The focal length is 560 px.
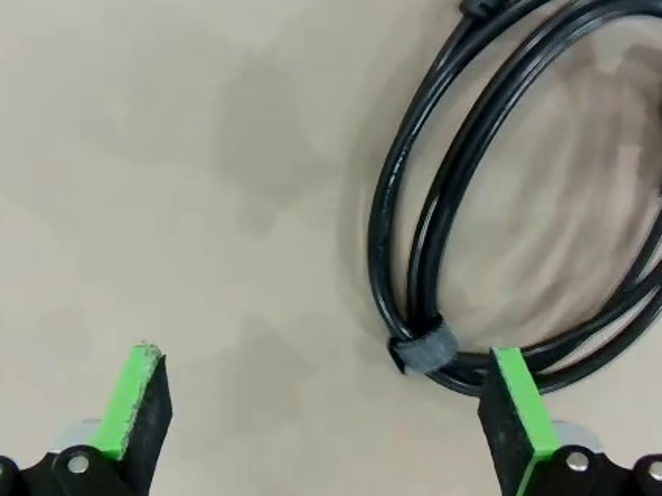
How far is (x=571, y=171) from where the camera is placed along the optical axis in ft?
0.601

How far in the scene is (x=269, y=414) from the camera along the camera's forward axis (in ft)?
0.675

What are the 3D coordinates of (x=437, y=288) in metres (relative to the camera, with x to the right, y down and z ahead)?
(0.035, 0.013, 0.182)

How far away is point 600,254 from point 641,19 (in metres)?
0.088

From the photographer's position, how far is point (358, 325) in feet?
0.644

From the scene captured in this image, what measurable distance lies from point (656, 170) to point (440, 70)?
95 millimetres

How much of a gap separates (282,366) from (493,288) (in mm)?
81

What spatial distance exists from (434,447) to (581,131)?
133 millimetres

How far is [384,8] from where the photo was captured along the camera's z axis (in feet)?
0.547

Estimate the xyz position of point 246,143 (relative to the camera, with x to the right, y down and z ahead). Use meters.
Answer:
(-0.027, -0.034, 0.177)

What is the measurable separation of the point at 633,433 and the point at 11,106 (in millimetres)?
286

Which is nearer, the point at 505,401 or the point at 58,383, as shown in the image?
the point at 505,401

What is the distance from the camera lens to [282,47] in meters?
0.169

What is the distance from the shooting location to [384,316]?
185 mm

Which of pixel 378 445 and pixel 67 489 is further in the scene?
pixel 378 445

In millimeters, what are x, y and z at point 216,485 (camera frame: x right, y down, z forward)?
(-47, 99, 215)

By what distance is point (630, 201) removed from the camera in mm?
187

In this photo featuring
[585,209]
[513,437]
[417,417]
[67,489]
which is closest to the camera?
[67,489]

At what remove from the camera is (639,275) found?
0.631 feet

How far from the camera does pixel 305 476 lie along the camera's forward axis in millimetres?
215

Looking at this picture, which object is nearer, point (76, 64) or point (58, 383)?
point (76, 64)

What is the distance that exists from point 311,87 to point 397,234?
5.6cm

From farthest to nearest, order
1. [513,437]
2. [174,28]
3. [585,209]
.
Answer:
[585,209] → [174,28] → [513,437]
